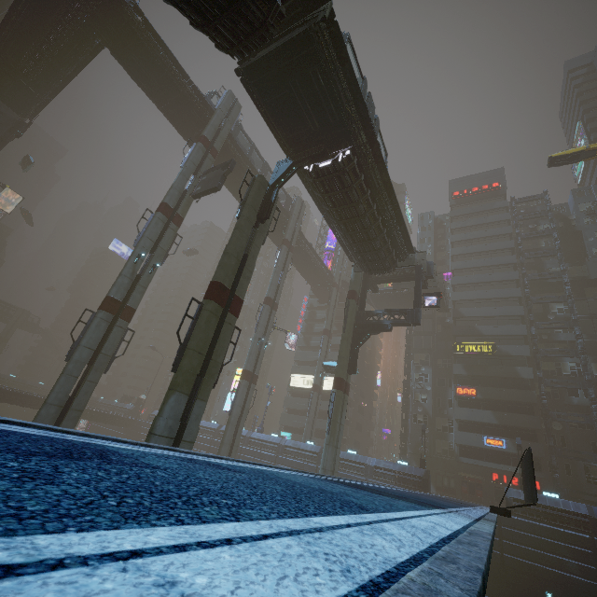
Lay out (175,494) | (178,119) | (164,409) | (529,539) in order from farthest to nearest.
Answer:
1. (178,119)
2. (529,539)
3. (164,409)
4. (175,494)

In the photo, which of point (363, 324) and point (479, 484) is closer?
point (363, 324)

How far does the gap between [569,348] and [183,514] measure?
174 ft

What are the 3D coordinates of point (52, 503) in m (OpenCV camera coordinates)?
(-1.01, 0.84, 1.23)

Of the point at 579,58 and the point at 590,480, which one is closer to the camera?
the point at 590,480

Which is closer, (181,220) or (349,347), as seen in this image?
(181,220)

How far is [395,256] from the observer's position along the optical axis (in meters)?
25.6

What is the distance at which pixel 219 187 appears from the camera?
24.7 meters

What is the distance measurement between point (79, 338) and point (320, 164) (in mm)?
18780

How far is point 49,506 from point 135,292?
77.4ft

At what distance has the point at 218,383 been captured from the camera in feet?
237

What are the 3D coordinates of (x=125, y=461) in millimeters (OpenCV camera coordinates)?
(-1599, 1504, 2758)

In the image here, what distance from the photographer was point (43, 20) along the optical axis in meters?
26.7

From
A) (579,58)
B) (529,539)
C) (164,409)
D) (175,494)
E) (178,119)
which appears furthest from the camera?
(579,58)

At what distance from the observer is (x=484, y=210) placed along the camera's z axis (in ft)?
174

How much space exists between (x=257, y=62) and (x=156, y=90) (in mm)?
21411

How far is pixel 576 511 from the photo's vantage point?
24391 mm

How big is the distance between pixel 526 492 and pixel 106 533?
21.7 m

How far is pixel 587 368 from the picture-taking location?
1436 inches

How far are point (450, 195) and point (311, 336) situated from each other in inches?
1537

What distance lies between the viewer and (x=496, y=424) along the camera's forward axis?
37.2 meters

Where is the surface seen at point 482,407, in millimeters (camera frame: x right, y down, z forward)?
(24012, 14164, 38906)

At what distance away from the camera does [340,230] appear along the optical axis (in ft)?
75.7
